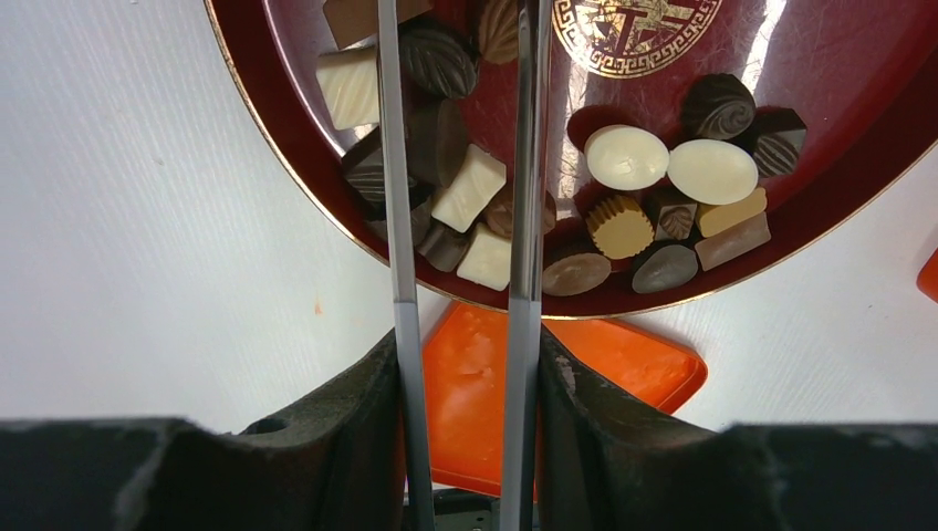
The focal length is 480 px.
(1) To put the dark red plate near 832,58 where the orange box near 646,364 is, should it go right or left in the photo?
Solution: left
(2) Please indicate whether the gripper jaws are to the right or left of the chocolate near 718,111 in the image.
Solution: left
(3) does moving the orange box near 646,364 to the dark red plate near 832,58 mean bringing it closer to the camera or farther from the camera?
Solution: closer
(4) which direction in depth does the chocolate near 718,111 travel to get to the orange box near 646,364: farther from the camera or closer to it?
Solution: farther
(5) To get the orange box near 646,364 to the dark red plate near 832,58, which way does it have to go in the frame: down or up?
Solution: up
